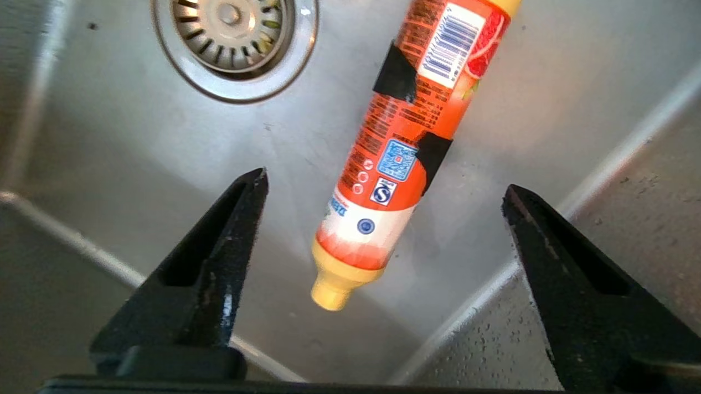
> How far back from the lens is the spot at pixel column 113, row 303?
The camera is 11.1 in from the spot at pixel column 113, row 303.
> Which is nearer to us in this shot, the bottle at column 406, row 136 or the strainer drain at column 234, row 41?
Pretty sure it's the bottle.
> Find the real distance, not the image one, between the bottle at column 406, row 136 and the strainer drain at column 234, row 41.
~5.5 in
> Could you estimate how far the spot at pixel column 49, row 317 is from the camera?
The spot at pixel column 49, row 317 sits about 9.8 in away.
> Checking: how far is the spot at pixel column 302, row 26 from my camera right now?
9.2 in from the camera.
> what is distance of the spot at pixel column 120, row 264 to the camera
Maybe 11.9 in.
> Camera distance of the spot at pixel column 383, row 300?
Somewhere near 11.3 in.
